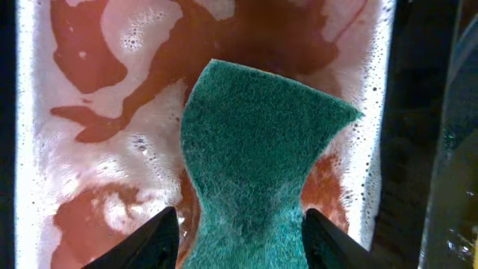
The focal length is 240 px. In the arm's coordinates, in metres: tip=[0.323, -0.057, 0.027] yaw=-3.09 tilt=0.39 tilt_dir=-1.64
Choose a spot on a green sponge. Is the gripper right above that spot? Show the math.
Green sponge: at (254, 149)
Where the gripper would land: (238, 219)
Gap right in the image ≈ 0.005 m
Gap up in the image ≈ 0.029 m
Image right, in the arm's axes = (cos(yaw), sin(yaw)) = (cos(-3.09), sin(-3.09)) = (-0.999, -0.052)
Image up, in the arm's axes = (-sin(yaw), cos(yaw)) = (0.052, -0.999)
Move = gap right × image right + gap up × image up = 0.005 × (-0.999, -0.052) + 0.029 × (0.052, -0.999) = (-0.003, -0.029) m
New position = tip + move = (0.323, -0.057) + (-0.003, -0.029) = (0.320, -0.086) m
Distance to move = √((-0.003)² + (-0.029)²) = 0.029 m
Lined up (within 0.02 m)? 0.029 ≥ 0.02, so no
